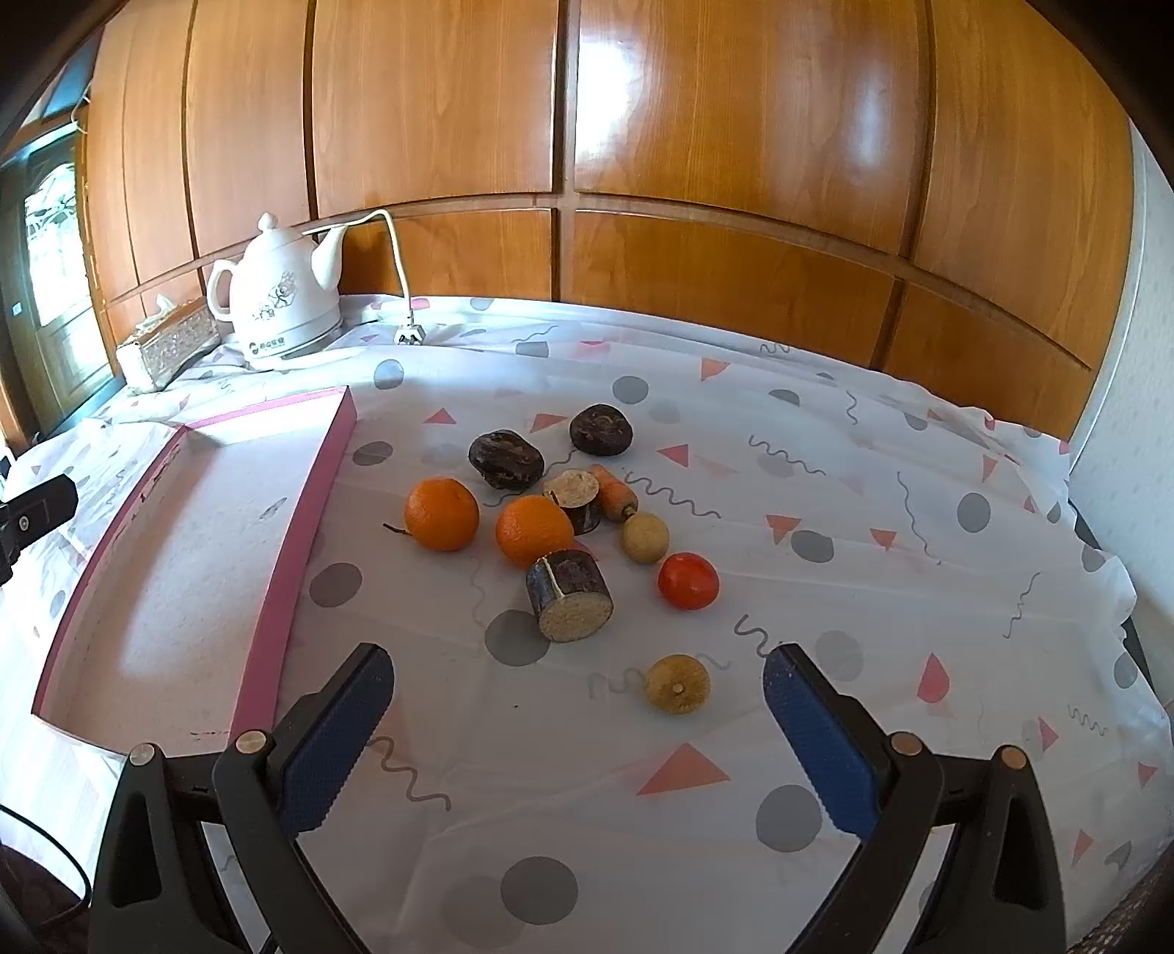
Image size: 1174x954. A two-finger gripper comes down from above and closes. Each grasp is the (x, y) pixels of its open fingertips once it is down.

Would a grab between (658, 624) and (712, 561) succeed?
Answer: Yes

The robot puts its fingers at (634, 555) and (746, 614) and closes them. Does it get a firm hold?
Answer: No

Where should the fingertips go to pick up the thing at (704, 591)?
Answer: [[615, 572], [754, 608]]

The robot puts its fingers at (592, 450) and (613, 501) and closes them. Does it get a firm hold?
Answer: No

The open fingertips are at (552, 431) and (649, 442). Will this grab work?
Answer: Yes

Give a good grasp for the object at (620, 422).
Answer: [[555, 434], [645, 443]]

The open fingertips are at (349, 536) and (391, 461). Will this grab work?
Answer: No

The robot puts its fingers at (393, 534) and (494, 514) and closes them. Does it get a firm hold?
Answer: Yes

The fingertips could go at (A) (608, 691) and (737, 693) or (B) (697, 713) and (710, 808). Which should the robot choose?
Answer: A

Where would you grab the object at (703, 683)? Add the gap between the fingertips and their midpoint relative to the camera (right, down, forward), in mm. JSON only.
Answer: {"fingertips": [[670, 648], [679, 738]], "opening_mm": 44, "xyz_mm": [42, 76, 180]}

